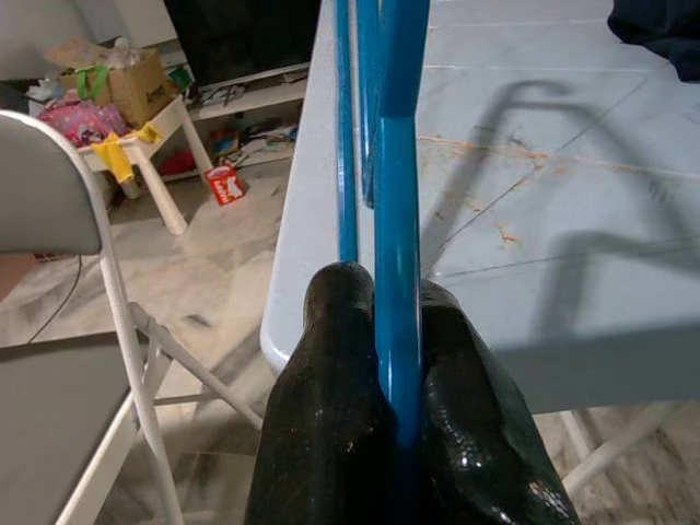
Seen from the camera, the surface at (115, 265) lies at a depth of 55.2 centimeters.
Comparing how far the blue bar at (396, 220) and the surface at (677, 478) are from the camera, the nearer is the blue bar at (396, 220).
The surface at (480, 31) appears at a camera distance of 36.9 centimeters.
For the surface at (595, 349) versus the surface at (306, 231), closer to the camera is the surface at (595, 349).
